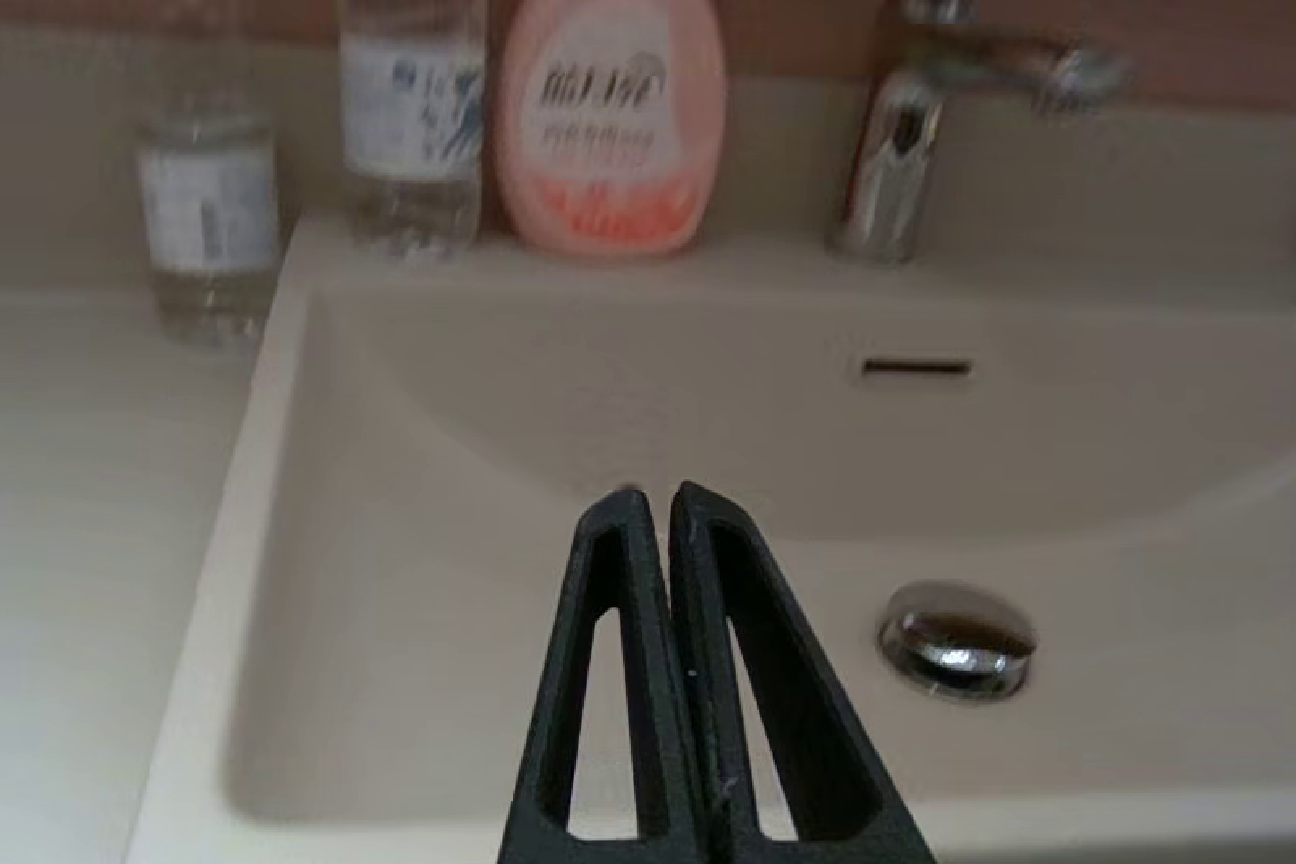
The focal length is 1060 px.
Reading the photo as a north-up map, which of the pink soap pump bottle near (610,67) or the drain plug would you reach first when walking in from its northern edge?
the pink soap pump bottle
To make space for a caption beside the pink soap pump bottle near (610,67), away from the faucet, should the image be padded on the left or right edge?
left
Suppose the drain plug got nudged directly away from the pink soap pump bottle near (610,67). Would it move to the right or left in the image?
right
